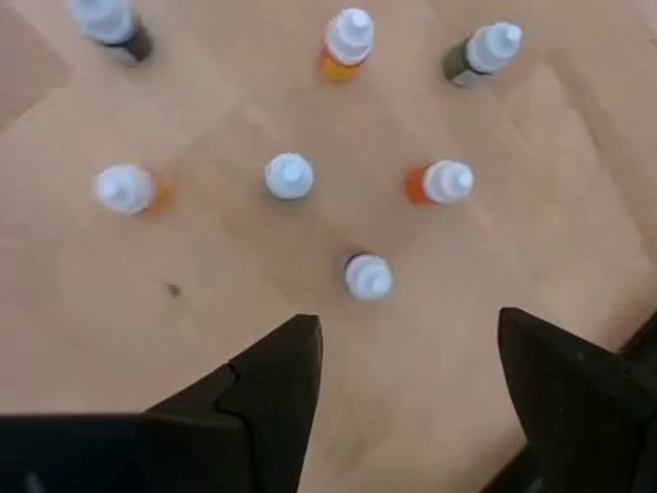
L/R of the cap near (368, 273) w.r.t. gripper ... left
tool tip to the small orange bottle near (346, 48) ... 11.2 cm
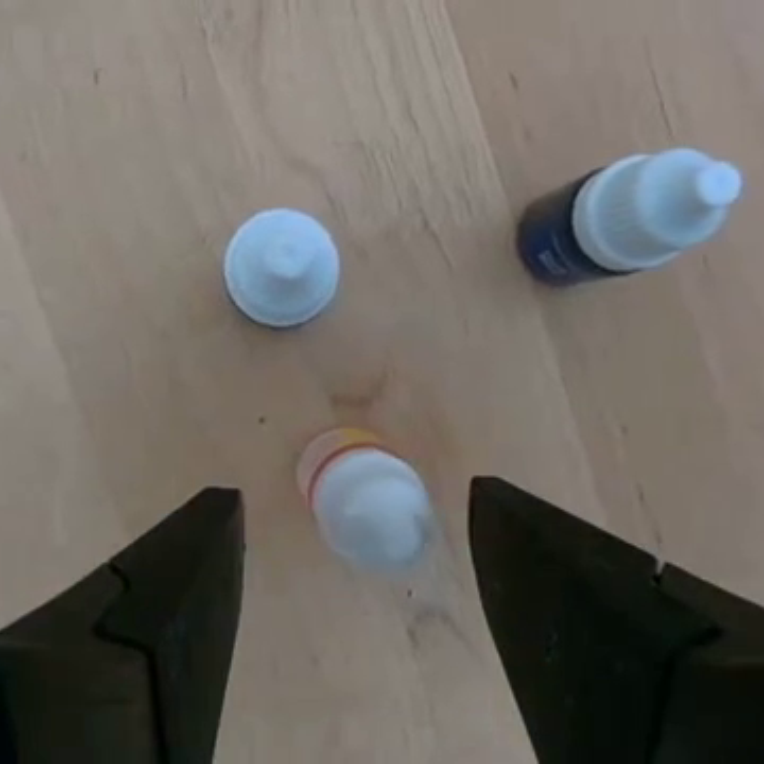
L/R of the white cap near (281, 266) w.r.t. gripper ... left
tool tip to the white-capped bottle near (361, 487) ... 1.1 cm
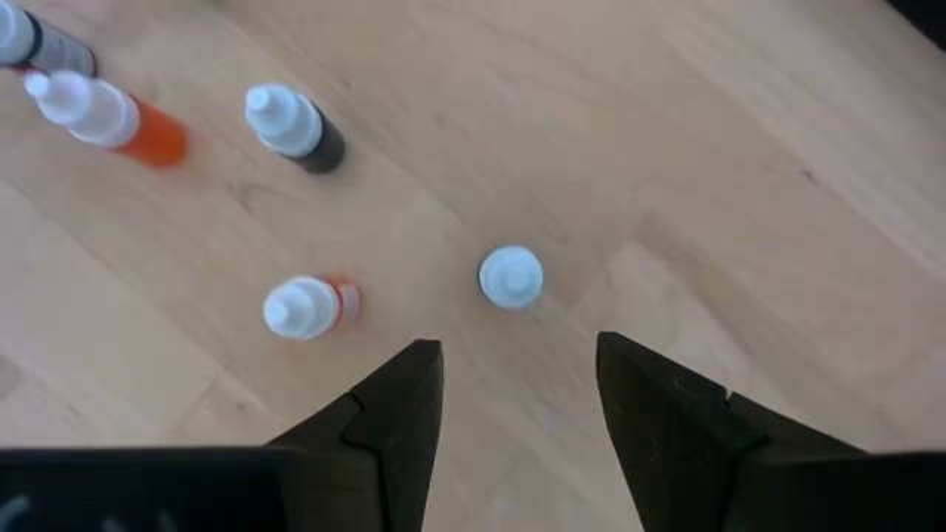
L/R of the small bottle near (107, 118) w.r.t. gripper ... left
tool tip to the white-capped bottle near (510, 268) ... 2.3 cm
